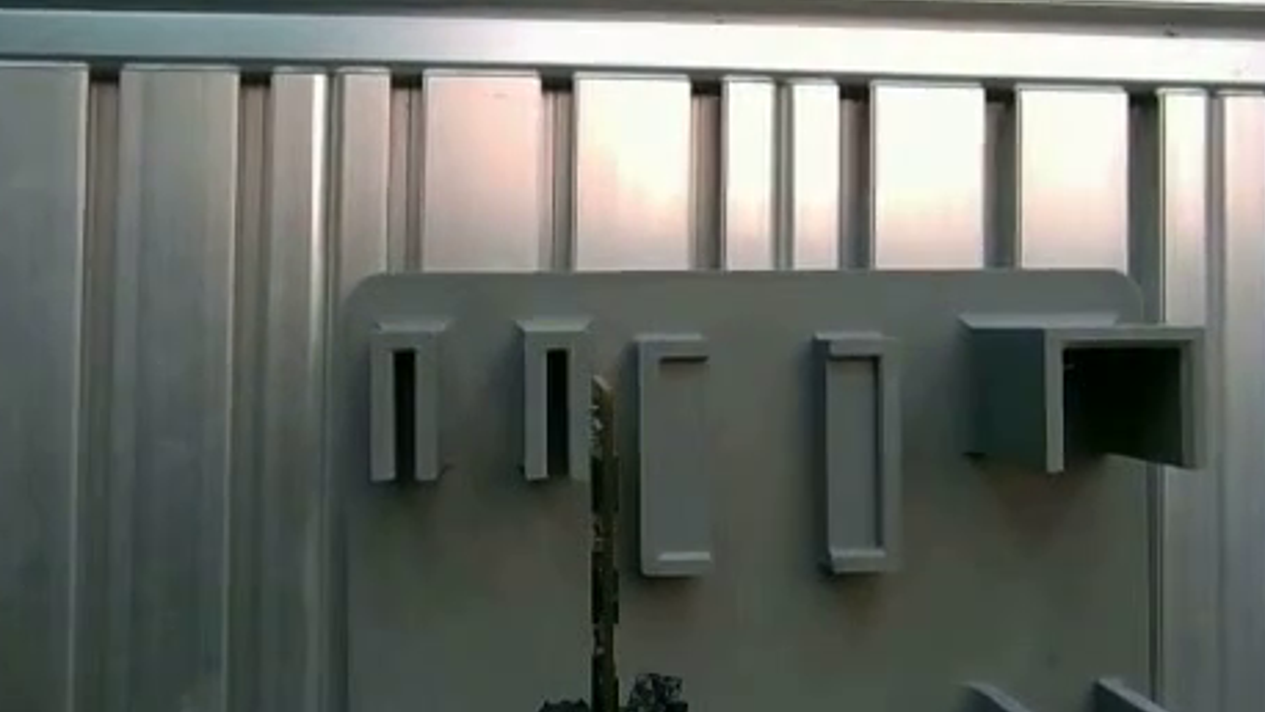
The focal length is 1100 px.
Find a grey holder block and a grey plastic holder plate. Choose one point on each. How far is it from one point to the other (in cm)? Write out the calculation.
Grey holder block: at (1034, 360), depth ≈ 25.0 cm
Grey plastic holder plate: at (794, 401), depth ≈ 28.1 cm
Offset in the image plane ≈ 5.0 cm
Depth offset = 28.1 - 25.0 = 3.1 cm
Straight-line distance = √(offset in the image plane² + depth offset²) = √(5.0² + 3.1²) = 5.9 cm
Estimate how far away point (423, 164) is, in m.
0.29
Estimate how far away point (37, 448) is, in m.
0.28
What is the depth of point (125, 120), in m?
0.28
